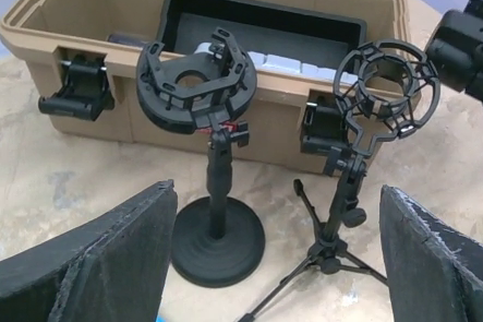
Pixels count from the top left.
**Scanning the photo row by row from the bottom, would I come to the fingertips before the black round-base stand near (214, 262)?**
no

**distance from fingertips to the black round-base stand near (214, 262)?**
38.9 cm

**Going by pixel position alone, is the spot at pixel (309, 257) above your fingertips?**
no

